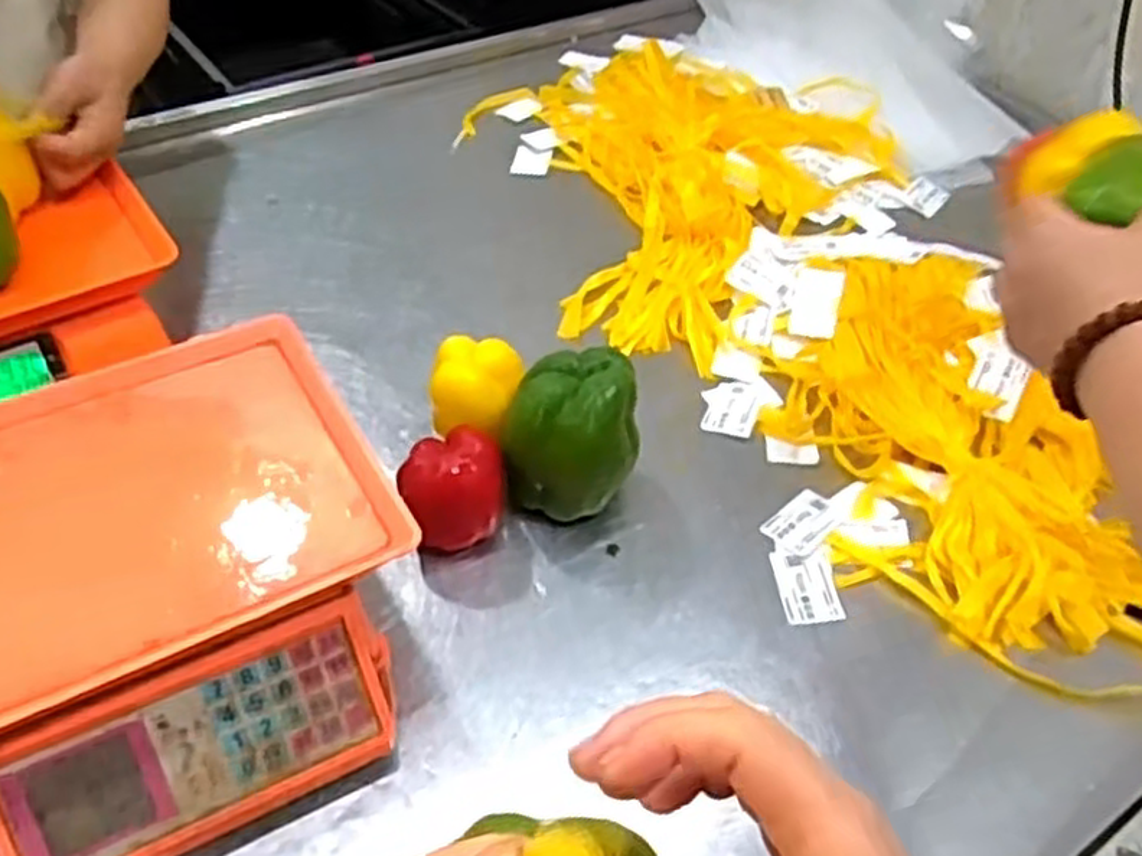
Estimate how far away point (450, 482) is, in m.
0.652
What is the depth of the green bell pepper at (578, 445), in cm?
70.8
